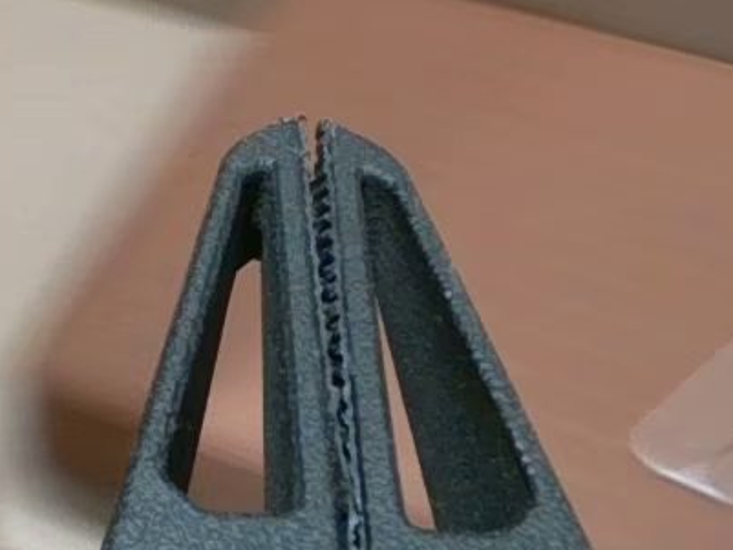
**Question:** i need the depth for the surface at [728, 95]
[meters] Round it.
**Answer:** 0.78

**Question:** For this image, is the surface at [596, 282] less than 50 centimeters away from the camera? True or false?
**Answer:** False.

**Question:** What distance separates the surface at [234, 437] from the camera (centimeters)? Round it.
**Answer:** 61

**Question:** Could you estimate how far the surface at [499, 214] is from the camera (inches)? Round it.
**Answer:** 27

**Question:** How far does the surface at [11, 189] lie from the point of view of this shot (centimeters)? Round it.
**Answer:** 79

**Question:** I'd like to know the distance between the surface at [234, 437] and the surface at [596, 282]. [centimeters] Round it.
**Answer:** 22

